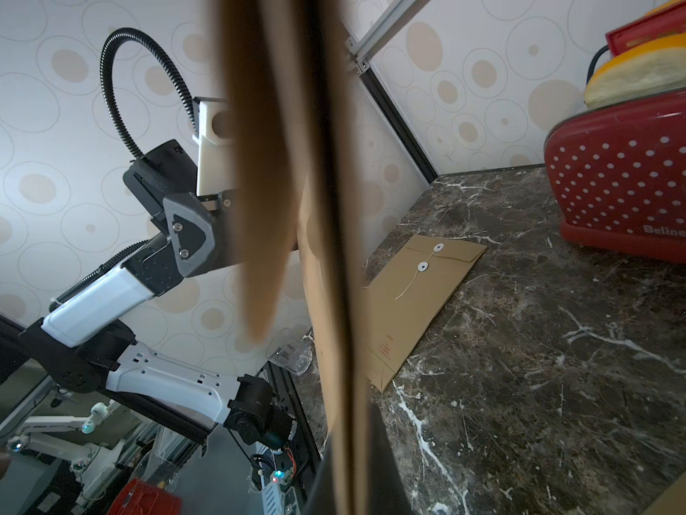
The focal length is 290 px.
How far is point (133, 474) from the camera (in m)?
1.02
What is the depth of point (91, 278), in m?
0.38
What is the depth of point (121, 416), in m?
1.15
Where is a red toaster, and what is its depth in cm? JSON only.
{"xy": [657, 165], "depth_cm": 28.8}
